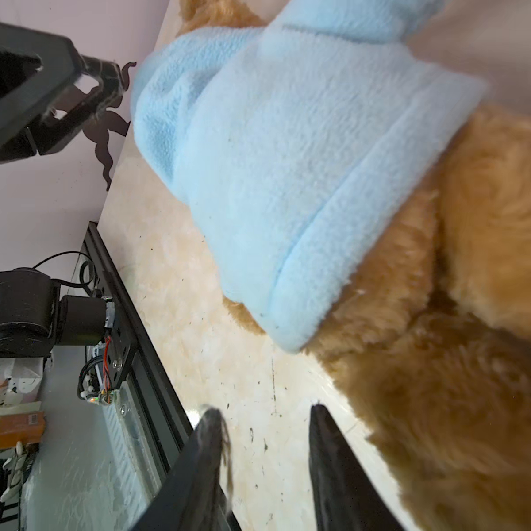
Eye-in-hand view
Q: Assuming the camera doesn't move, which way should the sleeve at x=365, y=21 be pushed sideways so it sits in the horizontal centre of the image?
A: left
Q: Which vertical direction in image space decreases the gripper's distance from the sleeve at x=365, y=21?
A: up
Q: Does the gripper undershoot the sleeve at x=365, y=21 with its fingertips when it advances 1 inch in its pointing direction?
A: yes
